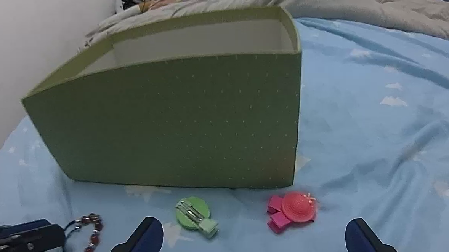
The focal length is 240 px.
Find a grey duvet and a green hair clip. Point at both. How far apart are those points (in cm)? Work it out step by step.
Grey duvet: pixel (349, 3), depth ≈ 55.1 cm
Green hair clip: pixel (194, 213), depth ≈ 15.9 cm
Difference across the image ≈ 59.6 cm
Depth difference = 55.1 − 15.9 = 39.2 cm
Total distance = √(difference across the image² + depth difference²) = √(59.6² + 39.2²) = 71.3 cm
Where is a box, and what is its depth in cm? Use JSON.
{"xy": [185, 117], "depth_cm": 14.4}
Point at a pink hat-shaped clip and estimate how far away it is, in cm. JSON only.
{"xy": [294, 207], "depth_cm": 15.8}
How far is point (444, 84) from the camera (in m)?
0.282
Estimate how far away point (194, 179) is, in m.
0.183
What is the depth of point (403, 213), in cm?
14.5
